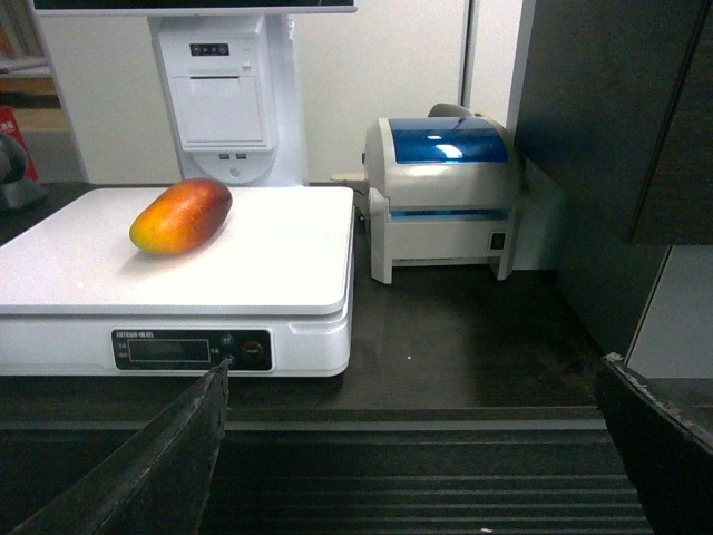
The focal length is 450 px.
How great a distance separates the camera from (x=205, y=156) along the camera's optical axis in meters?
0.63

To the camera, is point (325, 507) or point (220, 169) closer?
point (325, 507)

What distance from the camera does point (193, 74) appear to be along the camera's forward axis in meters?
0.56

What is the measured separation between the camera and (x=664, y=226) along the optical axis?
0.865ft

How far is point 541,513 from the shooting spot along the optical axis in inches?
17.06

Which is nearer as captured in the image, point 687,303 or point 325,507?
point 687,303

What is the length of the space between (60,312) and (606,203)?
0.42m

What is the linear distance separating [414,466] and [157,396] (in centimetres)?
23.5

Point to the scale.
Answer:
(255,262)

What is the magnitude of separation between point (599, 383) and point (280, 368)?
31.2cm

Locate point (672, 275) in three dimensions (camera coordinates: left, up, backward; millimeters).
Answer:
(-231, 1, -334)

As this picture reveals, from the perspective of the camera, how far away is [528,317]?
48.6 cm

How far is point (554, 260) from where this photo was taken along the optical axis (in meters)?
0.55

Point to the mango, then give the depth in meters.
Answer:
[179,215], 0.409 meters

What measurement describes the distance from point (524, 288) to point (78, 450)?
48.3 cm

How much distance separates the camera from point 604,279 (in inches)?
16.58

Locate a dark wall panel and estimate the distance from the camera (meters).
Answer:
(624, 133), 0.274 meters

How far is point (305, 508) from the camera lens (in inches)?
16.81

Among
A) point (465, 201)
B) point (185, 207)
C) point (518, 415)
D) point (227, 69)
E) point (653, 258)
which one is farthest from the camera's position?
point (227, 69)

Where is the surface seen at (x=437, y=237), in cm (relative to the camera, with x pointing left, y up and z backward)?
(-8.5, 4.5, -52.0)
